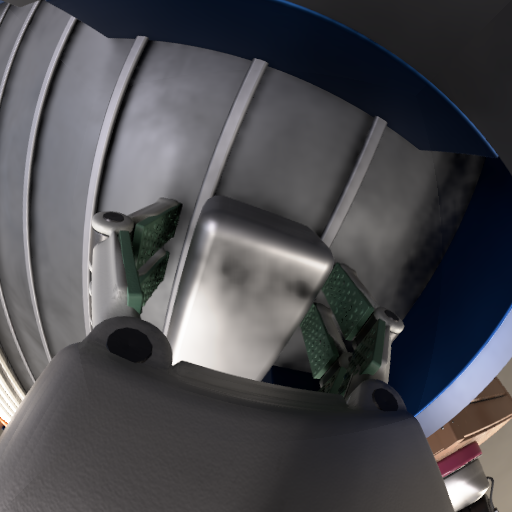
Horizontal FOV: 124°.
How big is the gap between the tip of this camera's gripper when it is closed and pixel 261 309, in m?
0.033

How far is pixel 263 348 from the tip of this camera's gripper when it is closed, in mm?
39

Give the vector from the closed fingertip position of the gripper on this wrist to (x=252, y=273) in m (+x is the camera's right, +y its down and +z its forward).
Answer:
(0.004, -0.006, -0.039)

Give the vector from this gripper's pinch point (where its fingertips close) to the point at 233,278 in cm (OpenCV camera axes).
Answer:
(-0.4, -0.4, -3.9)

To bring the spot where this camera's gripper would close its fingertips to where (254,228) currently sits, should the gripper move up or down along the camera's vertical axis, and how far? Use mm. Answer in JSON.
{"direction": "up", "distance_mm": 22}

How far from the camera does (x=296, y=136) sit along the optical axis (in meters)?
0.108

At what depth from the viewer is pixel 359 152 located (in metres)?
0.106

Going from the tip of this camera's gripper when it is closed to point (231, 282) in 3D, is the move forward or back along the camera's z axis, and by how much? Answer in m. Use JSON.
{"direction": "back", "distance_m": 0.038}

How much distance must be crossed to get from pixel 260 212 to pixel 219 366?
0.260ft

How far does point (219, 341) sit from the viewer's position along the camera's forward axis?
0.339 ft

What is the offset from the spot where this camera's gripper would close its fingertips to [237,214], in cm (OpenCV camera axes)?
(-0.2, -2.8, -4.2)

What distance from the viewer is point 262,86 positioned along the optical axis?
0.098 metres

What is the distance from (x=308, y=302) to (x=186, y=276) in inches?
2.06

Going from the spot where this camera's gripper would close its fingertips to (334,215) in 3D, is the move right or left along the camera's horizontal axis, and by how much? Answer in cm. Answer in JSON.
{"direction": "right", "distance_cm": 4.6}

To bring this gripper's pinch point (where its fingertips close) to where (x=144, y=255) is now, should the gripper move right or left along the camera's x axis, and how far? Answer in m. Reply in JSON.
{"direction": "left", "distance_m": 0.040}

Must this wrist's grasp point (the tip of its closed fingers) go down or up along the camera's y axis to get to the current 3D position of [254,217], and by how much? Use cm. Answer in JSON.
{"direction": "up", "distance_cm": 2.7}

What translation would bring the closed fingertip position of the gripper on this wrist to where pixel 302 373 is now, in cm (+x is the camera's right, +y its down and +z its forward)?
(4.3, 8.3, 4.4)

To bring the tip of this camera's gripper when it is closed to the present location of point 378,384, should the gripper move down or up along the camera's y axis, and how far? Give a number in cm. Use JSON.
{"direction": "down", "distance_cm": 2.0}

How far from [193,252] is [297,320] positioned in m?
0.055

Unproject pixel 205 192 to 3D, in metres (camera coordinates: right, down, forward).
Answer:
(-0.025, -0.032, 0.113)
